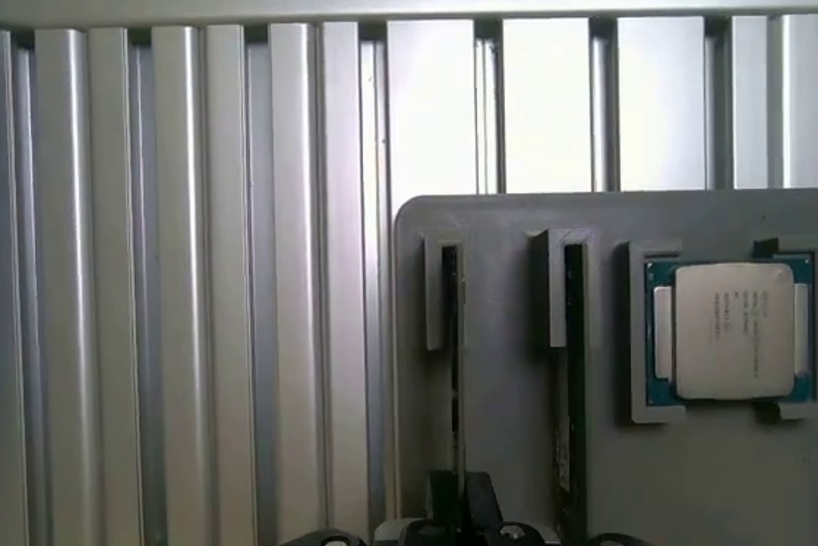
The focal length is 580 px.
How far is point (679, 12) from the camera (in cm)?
19.9
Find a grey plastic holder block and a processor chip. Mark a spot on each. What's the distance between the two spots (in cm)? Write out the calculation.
Grey plastic holder block: pixel (758, 498), depth ≈ 19.1 cm
Processor chip: pixel (733, 308), depth ≈ 17.6 cm
Gap across the image ≈ 6.5 cm
Depth gap = 19.1 − 17.6 = 1.5 cm
Distance = √(gap across the image² + depth gap²) = √(6.5² + 1.5²) = 6.7 cm
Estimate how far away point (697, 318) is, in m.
0.176
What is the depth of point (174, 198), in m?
0.199
